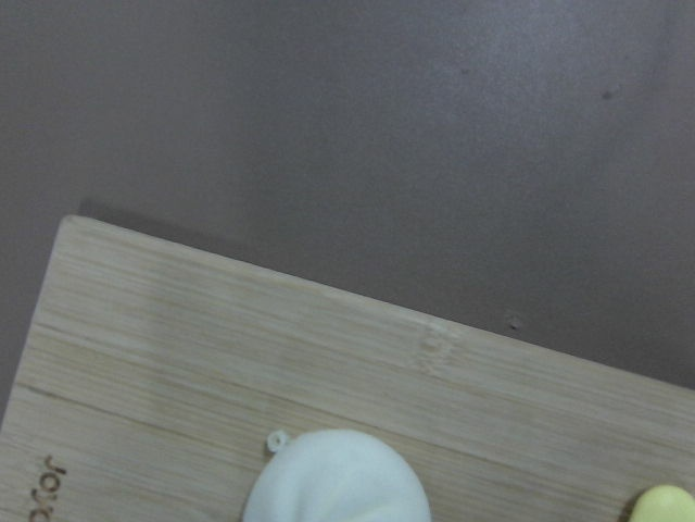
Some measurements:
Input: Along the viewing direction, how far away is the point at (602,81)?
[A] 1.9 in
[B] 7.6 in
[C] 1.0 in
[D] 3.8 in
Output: [B] 7.6 in
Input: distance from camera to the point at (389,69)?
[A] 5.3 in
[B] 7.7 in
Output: [B] 7.7 in
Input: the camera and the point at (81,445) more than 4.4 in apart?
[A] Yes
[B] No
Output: [A] Yes
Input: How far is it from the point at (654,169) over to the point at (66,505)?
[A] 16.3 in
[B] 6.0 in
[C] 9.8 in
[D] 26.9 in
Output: [C] 9.8 in
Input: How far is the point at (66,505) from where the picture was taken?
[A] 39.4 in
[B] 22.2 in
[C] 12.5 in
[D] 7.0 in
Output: [D] 7.0 in
